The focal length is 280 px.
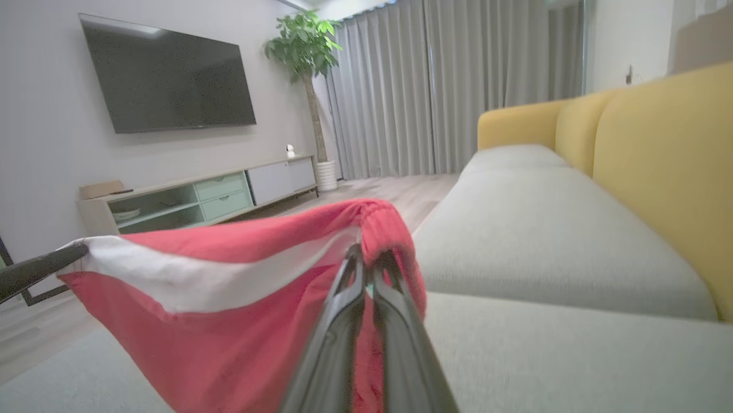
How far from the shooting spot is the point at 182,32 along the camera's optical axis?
2182 millimetres

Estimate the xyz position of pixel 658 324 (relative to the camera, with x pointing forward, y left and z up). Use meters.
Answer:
(0.312, -0.338, -0.110)

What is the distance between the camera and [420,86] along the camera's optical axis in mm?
3466

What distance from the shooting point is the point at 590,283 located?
1.516 feet

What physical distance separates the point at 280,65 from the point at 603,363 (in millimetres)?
3668

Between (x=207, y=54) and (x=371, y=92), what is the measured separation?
2.04 m

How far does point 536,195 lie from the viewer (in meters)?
0.88

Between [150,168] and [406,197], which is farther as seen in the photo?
[406,197]

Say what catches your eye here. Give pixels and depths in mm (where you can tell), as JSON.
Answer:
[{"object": "TV cabinet", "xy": [194, 194], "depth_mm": 2022}, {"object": "garment", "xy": [228, 321]}]

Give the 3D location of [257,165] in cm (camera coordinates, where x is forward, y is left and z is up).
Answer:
(247.1, 95.9, 56.6)

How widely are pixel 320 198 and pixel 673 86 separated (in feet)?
9.23

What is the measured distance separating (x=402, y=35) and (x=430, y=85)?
2.256 feet

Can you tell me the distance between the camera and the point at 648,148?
70.6cm

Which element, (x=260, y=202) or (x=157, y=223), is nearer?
(x=157, y=223)

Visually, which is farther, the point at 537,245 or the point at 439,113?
the point at 439,113

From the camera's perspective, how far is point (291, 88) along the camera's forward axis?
3.27 m

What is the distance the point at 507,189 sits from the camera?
97.7cm

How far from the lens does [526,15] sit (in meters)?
2.79
